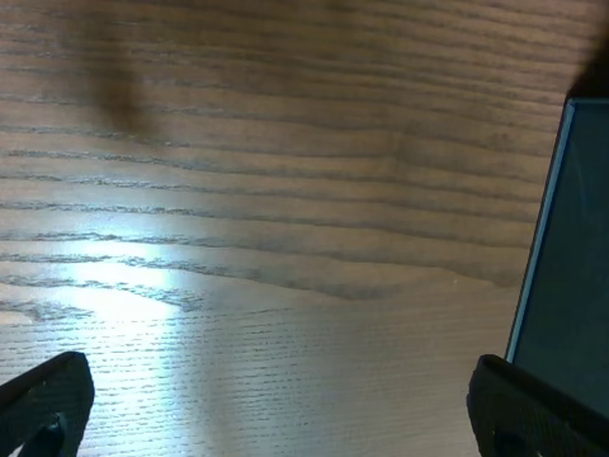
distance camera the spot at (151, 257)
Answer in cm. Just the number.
16.8

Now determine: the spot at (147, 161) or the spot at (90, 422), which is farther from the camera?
spot at (90, 422)

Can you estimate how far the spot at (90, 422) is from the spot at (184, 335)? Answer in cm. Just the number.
6.3

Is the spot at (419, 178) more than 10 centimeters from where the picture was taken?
yes

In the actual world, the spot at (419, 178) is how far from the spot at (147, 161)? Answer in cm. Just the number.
11.7

